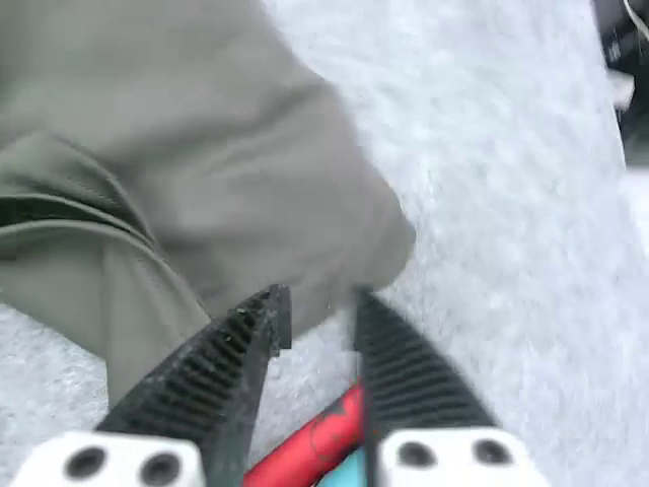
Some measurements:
The point at (81, 344) is at a depth of 18.9 cm.
Between the point at (446, 190) and the point at (380, 332), the nearer to the camera turns out to be the point at (380, 332).
The distance from the camera to the point at (51, 436) is 19.2 cm.
